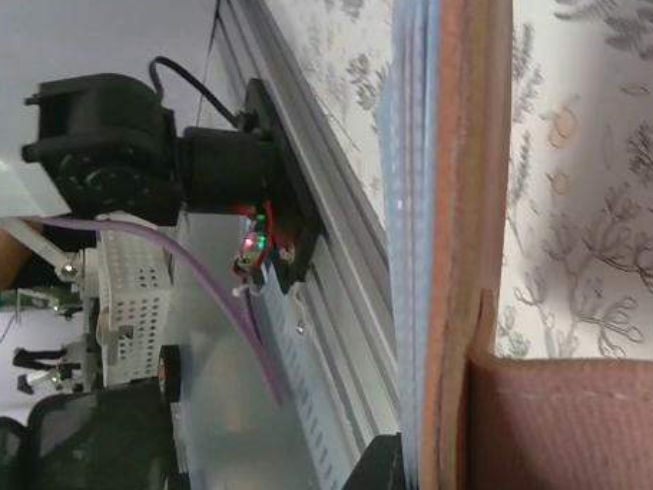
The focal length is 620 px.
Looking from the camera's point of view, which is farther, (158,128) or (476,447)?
(158,128)

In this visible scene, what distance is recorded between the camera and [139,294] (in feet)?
3.005

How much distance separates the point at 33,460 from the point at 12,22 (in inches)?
73.78

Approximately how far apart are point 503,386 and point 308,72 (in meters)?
0.395

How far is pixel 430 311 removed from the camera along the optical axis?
6.9 cm

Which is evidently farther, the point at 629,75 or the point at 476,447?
the point at 629,75

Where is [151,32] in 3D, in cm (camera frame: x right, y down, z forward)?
(-18.6, -23.1, 71.1)

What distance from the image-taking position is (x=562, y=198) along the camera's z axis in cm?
20.0

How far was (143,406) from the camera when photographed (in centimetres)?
232.5

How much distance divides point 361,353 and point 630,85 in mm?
211

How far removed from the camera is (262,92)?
1.686 ft

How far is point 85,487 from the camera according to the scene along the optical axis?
2.101 m

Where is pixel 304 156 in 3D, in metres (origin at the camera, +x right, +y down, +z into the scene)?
(-0.013, -0.060, 0.429)

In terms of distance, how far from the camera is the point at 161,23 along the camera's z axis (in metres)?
0.708

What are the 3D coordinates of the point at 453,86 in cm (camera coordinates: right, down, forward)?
(1.4, -1.7, 6.4)

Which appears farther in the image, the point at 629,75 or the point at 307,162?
the point at 307,162

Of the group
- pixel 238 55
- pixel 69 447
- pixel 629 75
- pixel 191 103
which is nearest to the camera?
pixel 629 75

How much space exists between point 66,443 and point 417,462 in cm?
239.8

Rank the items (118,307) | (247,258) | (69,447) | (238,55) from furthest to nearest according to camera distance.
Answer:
(69,447) > (118,307) > (238,55) > (247,258)

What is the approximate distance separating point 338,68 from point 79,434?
7.100 ft

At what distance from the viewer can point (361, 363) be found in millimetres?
340

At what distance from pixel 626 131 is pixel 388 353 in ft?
0.566

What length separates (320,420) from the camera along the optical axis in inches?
15.41
